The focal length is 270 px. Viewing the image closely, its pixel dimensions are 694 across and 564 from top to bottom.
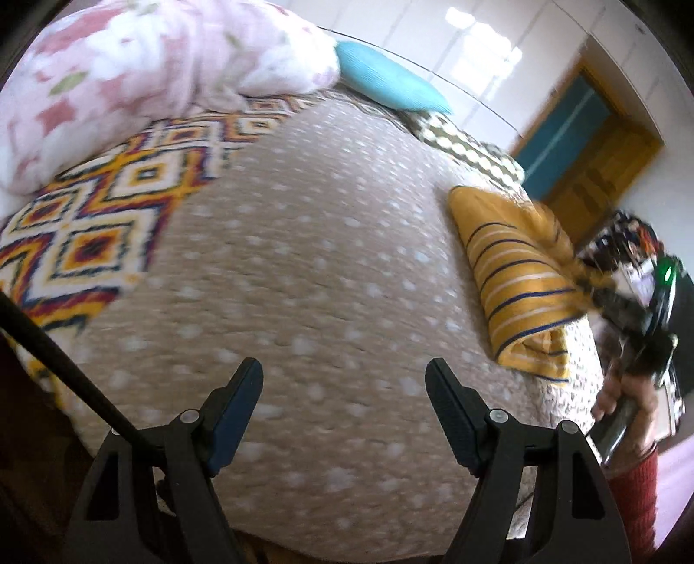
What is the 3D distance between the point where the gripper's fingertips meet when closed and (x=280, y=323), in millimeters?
81

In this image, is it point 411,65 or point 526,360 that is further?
point 411,65

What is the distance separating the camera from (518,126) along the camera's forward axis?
1.564 metres

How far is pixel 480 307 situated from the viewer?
1.011 ft

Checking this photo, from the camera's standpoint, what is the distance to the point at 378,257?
0.937 ft

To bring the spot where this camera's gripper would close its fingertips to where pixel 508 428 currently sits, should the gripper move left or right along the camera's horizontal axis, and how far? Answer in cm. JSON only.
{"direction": "right", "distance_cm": 4.9}

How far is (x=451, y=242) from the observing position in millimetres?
371

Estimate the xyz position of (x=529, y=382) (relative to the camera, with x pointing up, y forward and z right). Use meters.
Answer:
(-0.116, 0.264, 0.232)

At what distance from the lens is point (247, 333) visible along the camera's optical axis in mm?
177

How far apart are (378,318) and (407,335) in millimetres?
32

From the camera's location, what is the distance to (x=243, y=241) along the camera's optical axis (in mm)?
226

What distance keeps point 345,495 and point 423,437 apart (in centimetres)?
7.9

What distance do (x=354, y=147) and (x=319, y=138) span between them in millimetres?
68

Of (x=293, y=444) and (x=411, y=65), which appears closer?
(x=293, y=444)

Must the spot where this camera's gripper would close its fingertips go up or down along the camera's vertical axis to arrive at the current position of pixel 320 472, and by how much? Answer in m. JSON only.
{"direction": "down", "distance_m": 0.080}

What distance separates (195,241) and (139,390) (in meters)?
0.136

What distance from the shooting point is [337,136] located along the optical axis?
45.2cm

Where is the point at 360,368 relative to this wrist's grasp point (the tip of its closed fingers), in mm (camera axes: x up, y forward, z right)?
(-25, 68, 11)

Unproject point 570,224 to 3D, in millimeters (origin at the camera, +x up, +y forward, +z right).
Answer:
(705, 2031, 2402)

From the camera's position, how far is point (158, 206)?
0.215 metres

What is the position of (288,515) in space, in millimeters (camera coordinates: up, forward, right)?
(-138, 118, -35)

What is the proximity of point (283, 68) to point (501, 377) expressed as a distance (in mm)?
629

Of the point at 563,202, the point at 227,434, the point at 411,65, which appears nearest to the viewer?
the point at 227,434

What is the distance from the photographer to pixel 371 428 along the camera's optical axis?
0.558 ft

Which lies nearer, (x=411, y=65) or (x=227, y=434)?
(x=227, y=434)

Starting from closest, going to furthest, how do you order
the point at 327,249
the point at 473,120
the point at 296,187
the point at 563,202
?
the point at 327,249
the point at 296,187
the point at 473,120
the point at 563,202

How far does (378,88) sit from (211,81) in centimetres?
54.1
